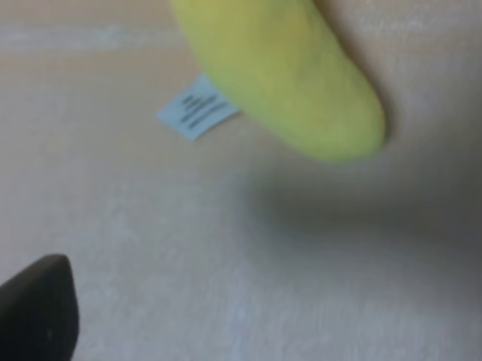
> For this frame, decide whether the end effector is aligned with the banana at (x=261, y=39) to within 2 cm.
no
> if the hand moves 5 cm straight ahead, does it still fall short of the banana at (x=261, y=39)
yes
